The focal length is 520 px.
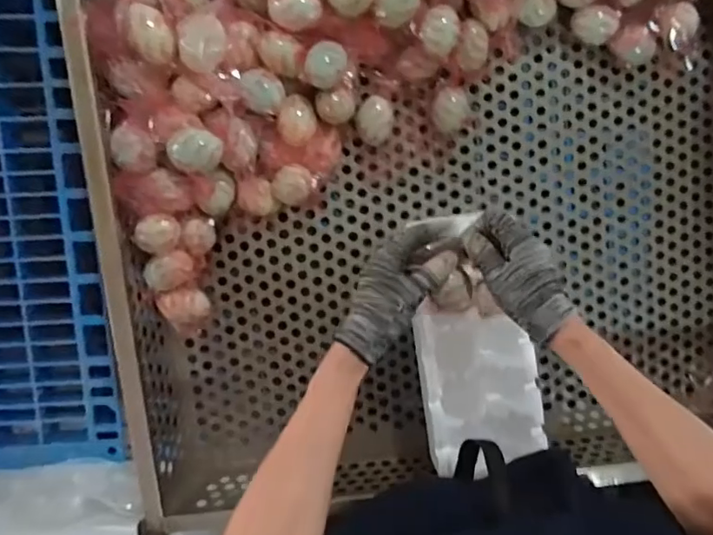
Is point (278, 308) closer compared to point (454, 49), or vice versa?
point (454, 49)

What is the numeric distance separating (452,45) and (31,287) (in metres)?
0.641

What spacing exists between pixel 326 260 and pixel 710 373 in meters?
0.572

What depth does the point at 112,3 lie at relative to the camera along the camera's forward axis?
0.574 metres

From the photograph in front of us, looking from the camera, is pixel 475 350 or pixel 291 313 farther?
pixel 291 313

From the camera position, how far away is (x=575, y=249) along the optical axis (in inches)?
27.00

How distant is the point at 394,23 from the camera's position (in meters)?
0.589

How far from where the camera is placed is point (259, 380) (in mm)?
740

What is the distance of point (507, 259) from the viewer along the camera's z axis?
464 mm

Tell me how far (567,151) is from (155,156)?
508 mm

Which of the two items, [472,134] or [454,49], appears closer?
[454,49]

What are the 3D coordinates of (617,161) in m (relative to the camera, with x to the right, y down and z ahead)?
(0.355, -0.145, 0.661)

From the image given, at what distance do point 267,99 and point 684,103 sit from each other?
0.538m

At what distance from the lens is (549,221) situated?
2.233ft

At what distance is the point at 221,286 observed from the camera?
0.726m

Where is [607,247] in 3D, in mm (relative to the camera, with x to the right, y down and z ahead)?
(352, -27, 685)

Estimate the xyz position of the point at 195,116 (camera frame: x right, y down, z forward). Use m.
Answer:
(-0.173, -0.167, 0.604)

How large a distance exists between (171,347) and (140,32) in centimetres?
38.9

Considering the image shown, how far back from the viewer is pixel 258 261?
0.713m

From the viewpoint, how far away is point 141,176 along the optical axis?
0.615 m
